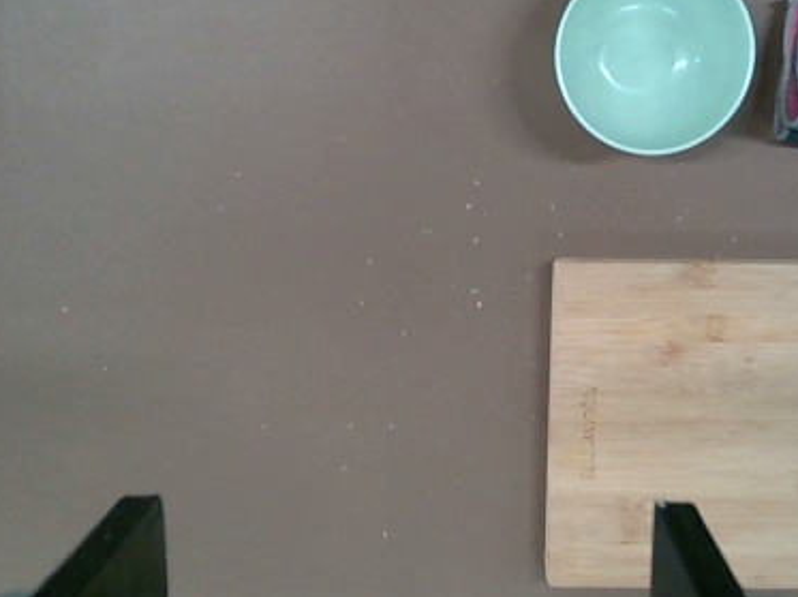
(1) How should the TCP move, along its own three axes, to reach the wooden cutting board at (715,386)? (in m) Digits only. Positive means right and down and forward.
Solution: +0.182, +0.101, +0.394
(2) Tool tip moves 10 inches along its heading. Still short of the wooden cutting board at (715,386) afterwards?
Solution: yes
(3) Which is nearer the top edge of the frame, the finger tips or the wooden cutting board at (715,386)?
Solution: the wooden cutting board at (715,386)
